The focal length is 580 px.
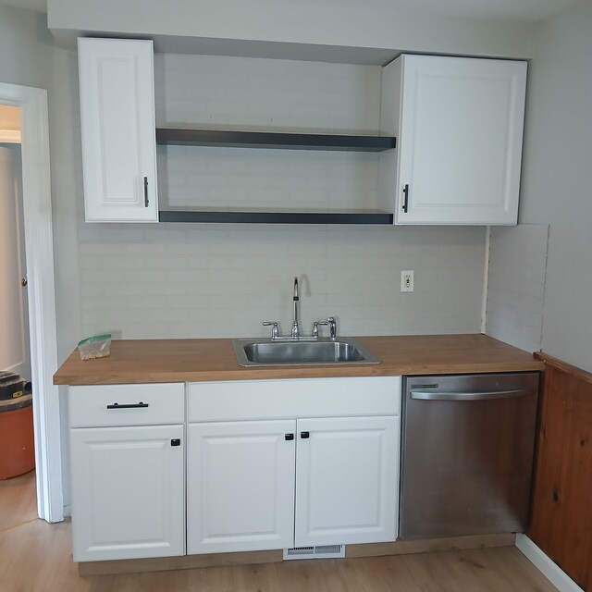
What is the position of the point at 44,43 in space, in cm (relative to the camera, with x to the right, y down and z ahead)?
(-113, -113, 259)

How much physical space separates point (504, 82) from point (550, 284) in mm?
949

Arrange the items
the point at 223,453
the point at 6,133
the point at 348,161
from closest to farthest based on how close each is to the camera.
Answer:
the point at 223,453 → the point at 348,161 → the point at 6,133

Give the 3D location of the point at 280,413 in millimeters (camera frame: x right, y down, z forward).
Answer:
(-63, 490, 2402)

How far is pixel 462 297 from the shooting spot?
308 centimetres

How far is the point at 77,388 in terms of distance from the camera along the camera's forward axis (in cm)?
227

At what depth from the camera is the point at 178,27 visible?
2.38m

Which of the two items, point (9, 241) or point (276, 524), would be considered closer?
point (276, 524)

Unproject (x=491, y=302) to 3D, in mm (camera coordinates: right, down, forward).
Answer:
(1027, 36, 3037)

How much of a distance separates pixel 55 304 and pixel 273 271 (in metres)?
1.06

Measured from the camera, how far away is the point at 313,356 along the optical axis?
2.88 meters

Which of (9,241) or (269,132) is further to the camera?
(9,241)

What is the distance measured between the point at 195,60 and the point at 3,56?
825 millimetres

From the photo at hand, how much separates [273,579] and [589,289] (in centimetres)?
177

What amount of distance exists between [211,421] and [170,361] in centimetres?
32

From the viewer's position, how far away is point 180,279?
285 cm

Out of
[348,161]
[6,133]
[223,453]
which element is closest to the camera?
[223,453]

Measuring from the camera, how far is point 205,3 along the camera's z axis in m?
2.38

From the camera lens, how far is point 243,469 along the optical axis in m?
2.41

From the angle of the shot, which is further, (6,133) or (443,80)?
(6,133)

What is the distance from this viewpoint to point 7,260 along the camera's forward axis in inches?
179

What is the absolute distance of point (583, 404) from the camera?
2.28 m

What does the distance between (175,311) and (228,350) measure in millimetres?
385
